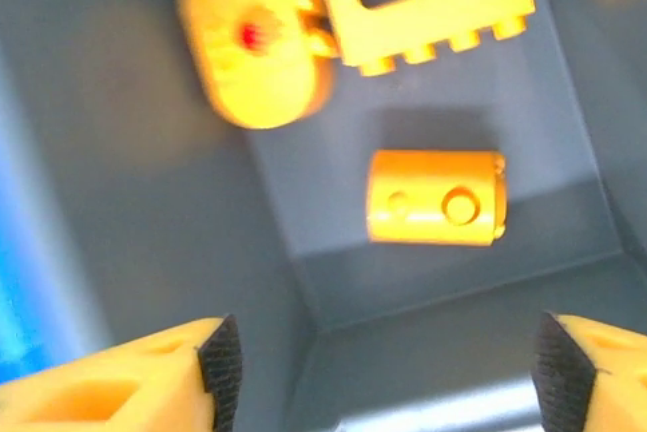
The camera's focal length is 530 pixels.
Q: Could you work out how far sideways the hand must move to line up with the small rounded yellow brick in cm? No need to be exact. Answer in JSON. Count right as positive.
A: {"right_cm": 2}
Q: how much further does the gripper need to advance to be level with the small rounded yellow brick
Measure in cm. No need to be exact. Answer in JSON.
A: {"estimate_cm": 9}
